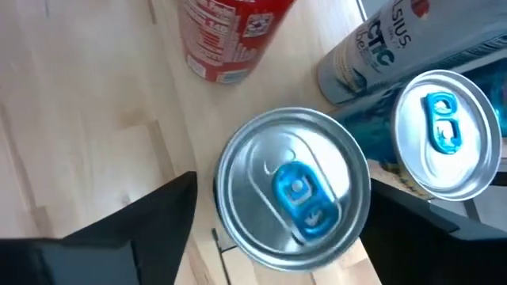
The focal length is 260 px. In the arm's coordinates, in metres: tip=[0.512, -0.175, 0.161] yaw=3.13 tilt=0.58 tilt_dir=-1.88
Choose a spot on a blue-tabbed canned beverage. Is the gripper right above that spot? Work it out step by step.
Blue-tabbed canned beverage: at (293, 190)
Where the gripper would land: (276, 183)
Offset right in the image ~ -0.003 m
Offset up in the image ~ -0.003 m
Image right, in the arm's axes = (cos(yaw), sin(yaw)) = (cos(3.13), sin(3.13)) = (-1.000, 0.012)
Image up, in the arm's axes = (-sin(yaw), cos(yaw)) = (-0.012, -1.000)
Move = offset right * image right + offset up * image up = -0.003 * (-1.000, 0.012) + (-0.003) * (-0.012, -1.000) = (0.003, 0.003) m
New position = tip + move = (0.512, -0.175) + (0.003, 0.003) = (0.515, -0.172) m
Distance to move = sqrt(0.003**2 + 0.003**2) = 0.004 m
Lined up (within 0.02 m)? 0.004 < 0.02, so yes
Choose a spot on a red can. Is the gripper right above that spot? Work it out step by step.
Red can: at (226, 36)
Where the gripper would land: (276, 183)
Offset right in the image ~ -0.021 m
Offset up in the image ~ 0.080 m
Image right, in the arm's axes = (cos(yaw), sin(yaw)) = (cos(3.13), sin(3.13)) = (-1.000, 0.012)
Image up, in the arm's axes = (-sin(yaw), cos(yaw)) = (-0.012, -1.000)
Move = offset right * image right + offset up * image up = -0.021 * (-1.000, 0.012) + 0.080 * (-0.012, -1.000) = (0.020, -0.080) m
New position = tip + move = (0.512, -0.175) + (0.020, -0.080) = (0.532, -0.255) m
Distance to move = sqrt(0.020**2 + (-0.080)**2) = 0.082 m
Lined up (within 0.02 m)? 0.082 >= 0.02, so no
